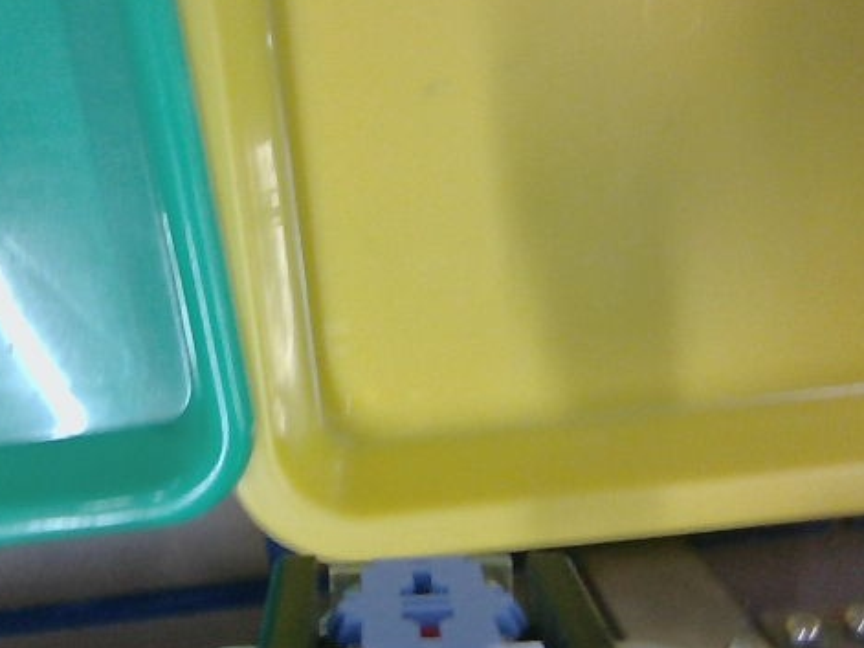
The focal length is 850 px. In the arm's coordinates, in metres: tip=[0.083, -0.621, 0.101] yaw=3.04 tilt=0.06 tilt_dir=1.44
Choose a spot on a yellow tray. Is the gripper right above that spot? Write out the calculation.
Yellow tray: pixel (576, 133)
Going straight down, the gripper lands at: (420, 606)
Offset right in the picture ≈ 0.050 m
Offset up in the picture ≈ 0.088 m
Picture right, in the arm's axes = (cos(yaw), sin(yaw)) = (cos(3.04), sin(3.04)) = (-0.995, 0.101)
Picture up, in the arm's axes = (-sin(yaw), cos(yaw)) = (-0.101, -0.995)
Move = offset right × picture right + offset up × picture up = 0.050 × (-0.995, 0.101) + 0.088 × (-0.101, -0.995) = (-0.059, -0.083) m
Target = tip + move = (0.083, -0.621) + (-0.059, -0.083) = (0.024, -0.704) m
Distance to move = √((-0.059)² + (-0.083)²) = 0.102 m
Lined up (within 0.02 m)? 0.102 ≥ 0.02, so no
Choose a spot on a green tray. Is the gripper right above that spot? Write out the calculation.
Green tray: pixel (6, 364)
Going straight down, the gripper lands at: (420, 606)
Offset right in the picture ≈ -0.113 m
Offset up in the picture ≈ 0.026 m
Picture right, in the arm's axes = (cos(yaw), sin(yaw)) = (cos(3.04), sin(3.04)) = (-0.995, 0.101)
Picture up, in the arm's axes = (-sin(yaw), cos(yaw)) = (-0.101, -0.995)
Move = offset right × picture right + offset up × picture up = -0.113 × (-0.995, 0.101) + 0.026 × (-0.101, -0.995) = (0.110, -0.037) m
Target = tip + move = (0.083, -0.621) + (0.110, -0.037) = (0.193, -0.658) m
Distance to move = √(0.110² + (-0.037)²) = 0.116 m
Lined up (within 0.02 m)? 0.116 ≥ 0.02, so no
